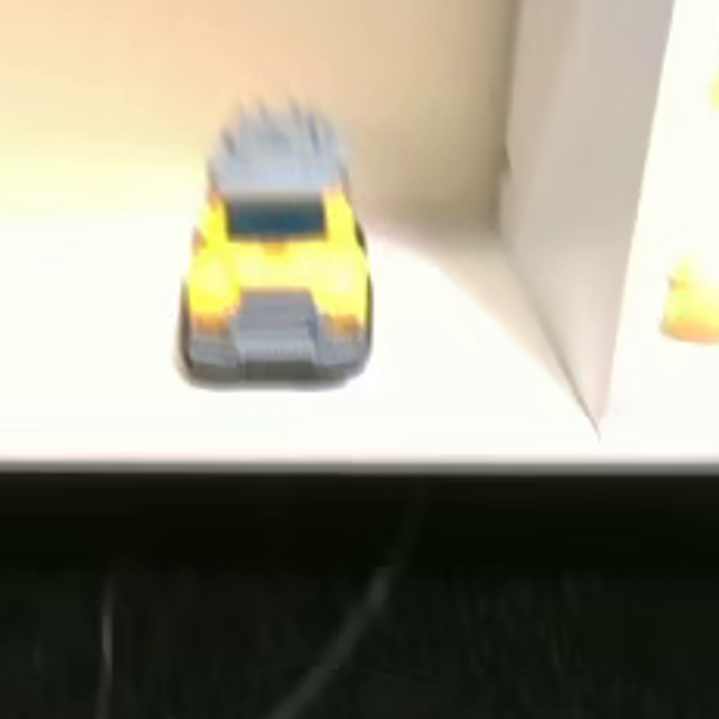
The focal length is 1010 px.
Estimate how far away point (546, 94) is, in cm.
37.4
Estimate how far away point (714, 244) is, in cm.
35.8
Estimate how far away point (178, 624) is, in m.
0.378
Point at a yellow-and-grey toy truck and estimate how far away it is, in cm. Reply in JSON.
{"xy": [278, 281], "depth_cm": 31.2}
